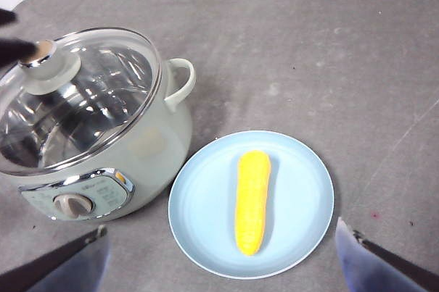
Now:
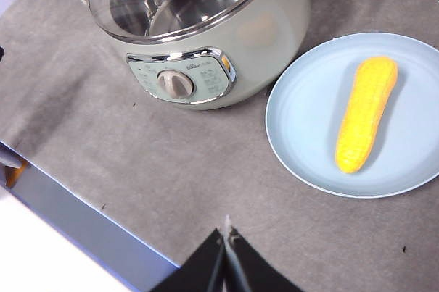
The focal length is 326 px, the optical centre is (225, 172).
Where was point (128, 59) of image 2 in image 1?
[20, 189]
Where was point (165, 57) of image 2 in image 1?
[60, 183]
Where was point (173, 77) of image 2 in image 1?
[69, 200]
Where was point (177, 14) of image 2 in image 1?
[69, 135]
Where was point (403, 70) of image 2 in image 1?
[275, 157]
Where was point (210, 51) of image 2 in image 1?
[104, 171]
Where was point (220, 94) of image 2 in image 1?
[121, 205]
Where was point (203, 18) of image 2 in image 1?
[96, 134]
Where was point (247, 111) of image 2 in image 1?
[151, 213]
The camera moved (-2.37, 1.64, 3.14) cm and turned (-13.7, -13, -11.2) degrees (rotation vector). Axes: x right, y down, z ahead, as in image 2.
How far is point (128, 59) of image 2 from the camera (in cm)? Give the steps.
Match in image 1: (20, 189)
Lens distortion: small
Without the rotation = (20, 189) rotated by (13.7, 13, 11.2) degrees = (115, 82)
Disparity in y = 82 - 59 = 23 px
Pixels from centre = 82 - 172 = -90 px
Depth = (focal length × move down - pixels from centre × move ahead) / disparity = (326 × 1.64 - (-90) × 3.14) / 23 = (534.64 - (-282.6)) / 23 = 817.24 / 23 = 35.5 cm
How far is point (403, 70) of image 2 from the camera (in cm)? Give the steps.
Match in image 1: (275, 157)
Lens distortion: small
Without the rotation = (275, 157) rotated by (13.7, 13, 11.2) degrees = (369, 92)
Disparity in x = 369 - 403 = -34 px
Pixels from centre = 369 - 225 = 144 px
Depth = (focal length × move right - pixels from centre × move ahead) / disparity = (326 × (-2.37) - 144 × 3.14) / (-34) = (-772.62 - 452.16) / (-34) = -1224.78 / (-34) = 36.0 cm
